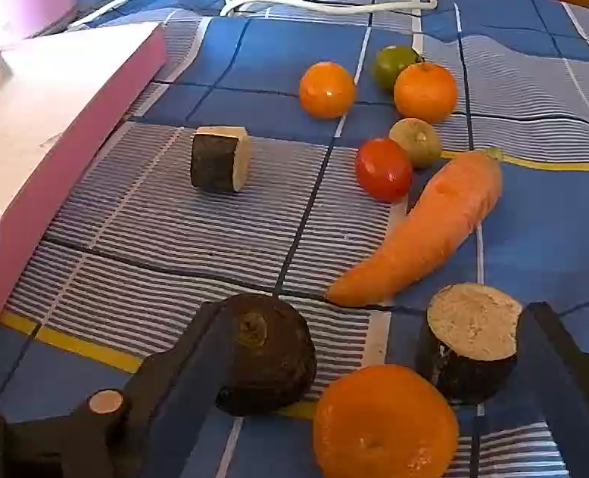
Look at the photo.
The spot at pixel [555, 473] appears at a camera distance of 4.5 inches.
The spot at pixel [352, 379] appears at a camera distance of 4.9 inches.
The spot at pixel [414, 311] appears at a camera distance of 6.8 inches.
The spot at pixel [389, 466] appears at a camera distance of 4.3 inches.
